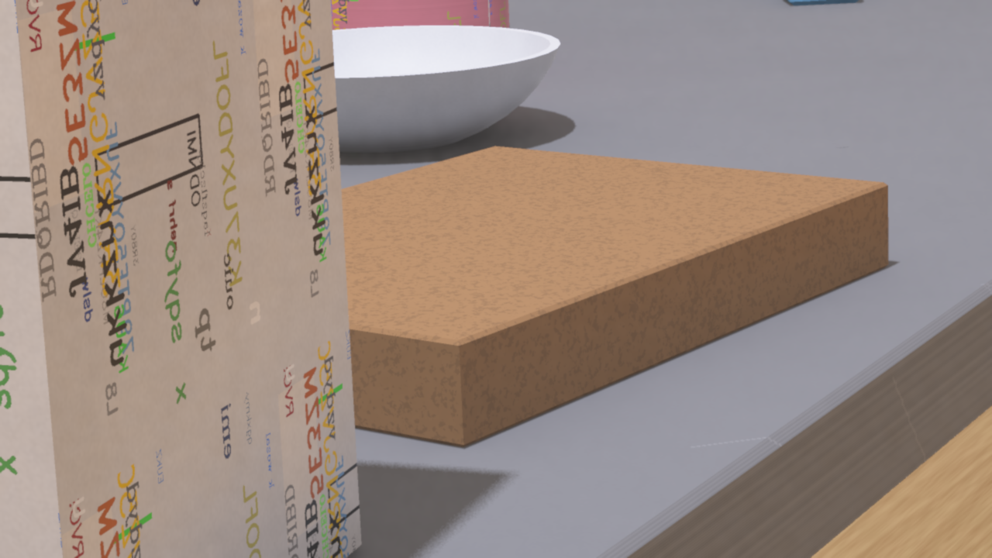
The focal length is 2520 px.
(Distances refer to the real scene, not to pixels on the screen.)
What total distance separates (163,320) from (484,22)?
568mm

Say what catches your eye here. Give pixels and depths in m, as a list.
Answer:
- box (573, 276): 0.504 m

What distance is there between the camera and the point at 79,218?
31.9cm

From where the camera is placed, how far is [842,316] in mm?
545

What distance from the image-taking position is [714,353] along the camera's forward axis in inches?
20.49

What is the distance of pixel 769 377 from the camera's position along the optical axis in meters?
0.501

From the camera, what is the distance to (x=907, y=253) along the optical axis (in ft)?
1.974

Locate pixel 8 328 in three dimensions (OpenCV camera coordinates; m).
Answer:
(-0.061, 0.006, 0.314)

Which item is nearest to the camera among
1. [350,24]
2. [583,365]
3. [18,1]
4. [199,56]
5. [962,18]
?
[18,1]

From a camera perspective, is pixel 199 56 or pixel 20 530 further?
pixel 199 56

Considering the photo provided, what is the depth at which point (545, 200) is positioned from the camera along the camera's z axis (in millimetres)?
579

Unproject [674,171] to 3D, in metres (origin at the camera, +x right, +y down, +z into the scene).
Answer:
(0.043, -0.026, 0.606)

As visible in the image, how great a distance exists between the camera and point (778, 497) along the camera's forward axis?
1.520ft

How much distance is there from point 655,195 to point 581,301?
96mm

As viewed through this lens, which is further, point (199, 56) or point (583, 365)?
point (583, 365)

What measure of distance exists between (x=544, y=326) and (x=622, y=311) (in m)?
0.027

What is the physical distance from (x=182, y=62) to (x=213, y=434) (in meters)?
0.053

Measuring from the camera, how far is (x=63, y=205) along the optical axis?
12.41 inches
